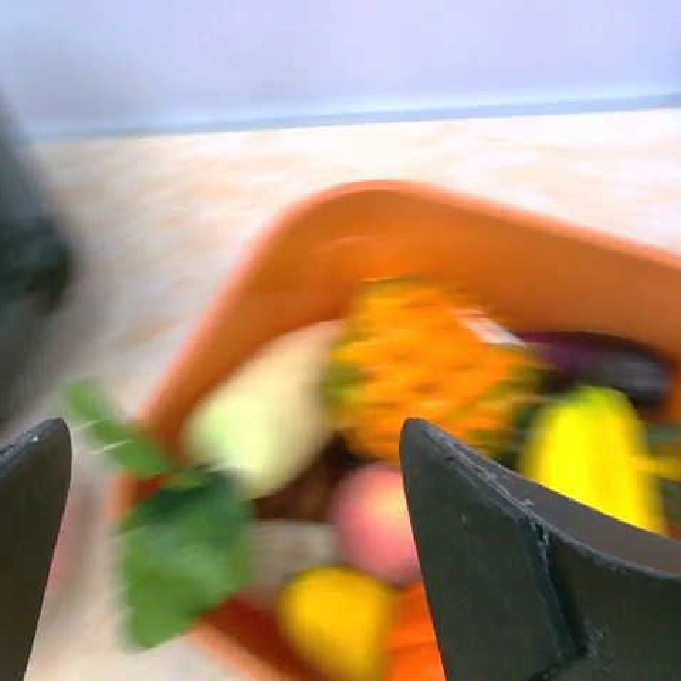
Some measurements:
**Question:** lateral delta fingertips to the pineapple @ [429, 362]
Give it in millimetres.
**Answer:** 86 millimetres right

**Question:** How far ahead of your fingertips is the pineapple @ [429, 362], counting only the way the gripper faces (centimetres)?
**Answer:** 10 centimetres

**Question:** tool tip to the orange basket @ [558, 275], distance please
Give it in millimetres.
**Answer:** 284 millimetres

